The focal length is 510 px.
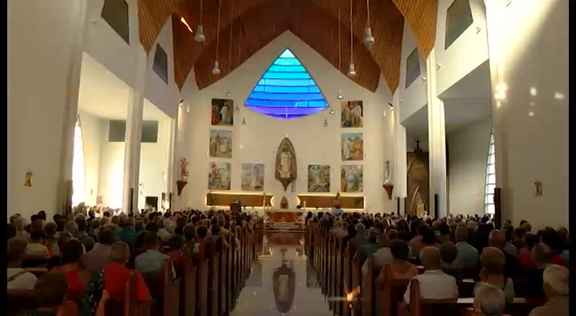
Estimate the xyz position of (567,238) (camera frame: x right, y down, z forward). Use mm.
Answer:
(3643, 1055, 6703)

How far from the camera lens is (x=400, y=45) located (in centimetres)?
2111

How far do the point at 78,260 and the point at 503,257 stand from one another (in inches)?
136

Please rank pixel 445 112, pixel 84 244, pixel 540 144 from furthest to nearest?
pixel 445 112 → pixel 540 144 → pixel 84 244

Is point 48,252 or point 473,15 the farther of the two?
point 473,15

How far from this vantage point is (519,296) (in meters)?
4.63

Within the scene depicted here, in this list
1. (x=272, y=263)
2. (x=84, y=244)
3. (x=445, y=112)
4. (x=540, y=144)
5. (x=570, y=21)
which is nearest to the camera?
(x=570, y=21)

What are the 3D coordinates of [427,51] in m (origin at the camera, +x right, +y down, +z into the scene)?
(4.59, -3.51, 16.92)

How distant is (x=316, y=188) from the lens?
84.1ft

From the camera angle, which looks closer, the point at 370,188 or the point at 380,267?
the point at 380,267

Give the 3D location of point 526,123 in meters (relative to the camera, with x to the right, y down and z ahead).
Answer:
(4.89, -0.71, 10.55)

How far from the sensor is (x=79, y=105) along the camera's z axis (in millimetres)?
19484

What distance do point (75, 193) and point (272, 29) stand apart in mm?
11767

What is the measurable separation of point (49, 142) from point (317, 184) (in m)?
16.4

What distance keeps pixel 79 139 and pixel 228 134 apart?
7.47m

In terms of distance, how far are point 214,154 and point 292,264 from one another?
47.1 ft

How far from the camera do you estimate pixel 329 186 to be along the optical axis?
25.6 metres

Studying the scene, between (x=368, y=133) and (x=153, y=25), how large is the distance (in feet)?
40.7

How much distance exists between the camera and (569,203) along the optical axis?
2.67m

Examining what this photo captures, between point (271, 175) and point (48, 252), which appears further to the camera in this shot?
point (271, 175)

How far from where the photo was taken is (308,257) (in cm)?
1363

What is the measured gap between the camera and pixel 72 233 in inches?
281

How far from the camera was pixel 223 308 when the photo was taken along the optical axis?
7.08m
